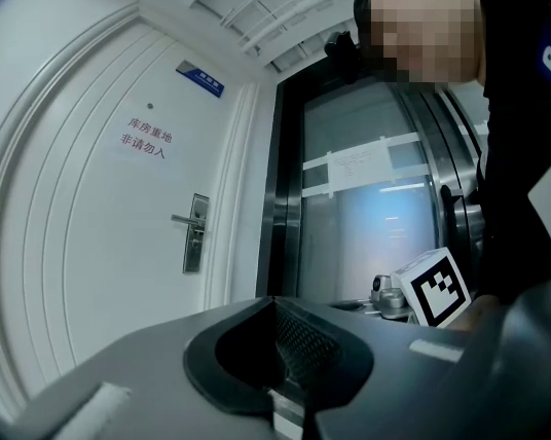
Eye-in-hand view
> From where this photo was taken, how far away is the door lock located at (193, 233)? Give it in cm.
59.4 centimeters or so.
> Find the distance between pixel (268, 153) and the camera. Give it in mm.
Maybe 999 millimeters.
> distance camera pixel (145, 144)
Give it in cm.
46.0 centimeters.
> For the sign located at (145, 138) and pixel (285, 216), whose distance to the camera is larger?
Pixel (285, 216) sits farther back.
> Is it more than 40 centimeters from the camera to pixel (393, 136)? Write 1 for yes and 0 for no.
1
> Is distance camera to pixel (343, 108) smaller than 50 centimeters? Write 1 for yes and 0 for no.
0
